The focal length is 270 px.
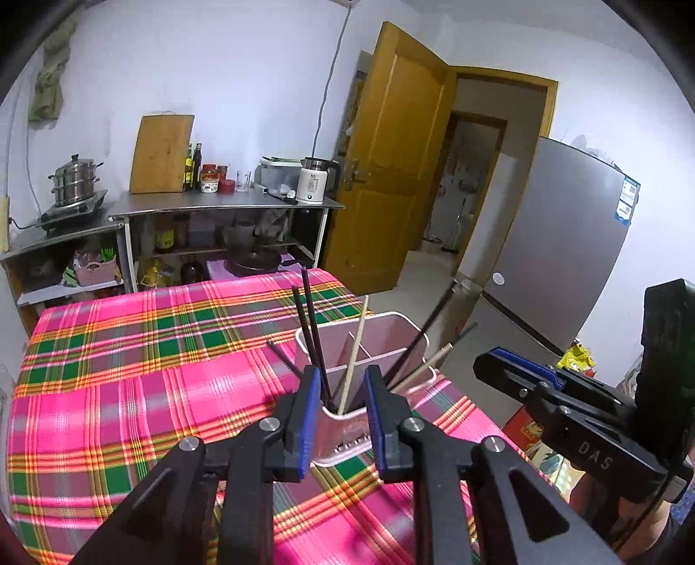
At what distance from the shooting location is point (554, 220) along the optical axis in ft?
2.509

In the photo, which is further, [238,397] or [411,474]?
[238,397]

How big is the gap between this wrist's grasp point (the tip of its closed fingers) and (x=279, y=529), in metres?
0.221

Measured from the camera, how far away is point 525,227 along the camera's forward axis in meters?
0.876

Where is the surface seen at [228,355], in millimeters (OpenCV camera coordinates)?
(-183, 81, 386)

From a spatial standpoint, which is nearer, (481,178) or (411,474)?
(411,474)

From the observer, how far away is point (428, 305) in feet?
7.403

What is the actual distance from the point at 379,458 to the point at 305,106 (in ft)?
6.016

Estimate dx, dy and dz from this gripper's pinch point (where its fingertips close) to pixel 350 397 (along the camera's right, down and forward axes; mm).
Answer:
(7, 74, 167)

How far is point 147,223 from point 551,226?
6.110ft

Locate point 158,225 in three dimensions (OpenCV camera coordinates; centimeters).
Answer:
(-99.8, -42.0, 113.5)

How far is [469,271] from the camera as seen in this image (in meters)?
2.912

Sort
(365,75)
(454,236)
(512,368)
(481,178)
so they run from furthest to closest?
1. (454,236)
2. (481,178)
3. (365,75)
4. (512,368)

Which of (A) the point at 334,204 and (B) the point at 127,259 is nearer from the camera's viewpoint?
(B) the point at 127,259

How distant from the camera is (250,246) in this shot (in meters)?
1.461

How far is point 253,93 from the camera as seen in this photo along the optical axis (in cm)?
112.2

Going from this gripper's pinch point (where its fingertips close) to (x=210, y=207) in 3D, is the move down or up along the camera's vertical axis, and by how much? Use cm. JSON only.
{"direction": "up", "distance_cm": 44.9}

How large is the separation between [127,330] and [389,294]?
6.726 feet

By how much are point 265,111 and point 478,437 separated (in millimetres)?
1755

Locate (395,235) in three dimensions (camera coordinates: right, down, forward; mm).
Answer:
(382, -520, 1956)

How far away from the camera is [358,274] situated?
6.393 feet

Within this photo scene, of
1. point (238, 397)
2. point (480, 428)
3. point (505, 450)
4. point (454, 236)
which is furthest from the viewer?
point (454, 236)

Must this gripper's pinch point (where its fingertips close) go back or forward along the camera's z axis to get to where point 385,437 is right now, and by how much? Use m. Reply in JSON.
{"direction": "back", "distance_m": 0.053}

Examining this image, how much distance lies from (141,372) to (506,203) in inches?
122.35

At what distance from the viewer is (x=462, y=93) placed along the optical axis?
2.279 meters

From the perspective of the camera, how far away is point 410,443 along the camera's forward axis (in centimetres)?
7.5

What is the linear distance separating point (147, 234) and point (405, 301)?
76.24 inches
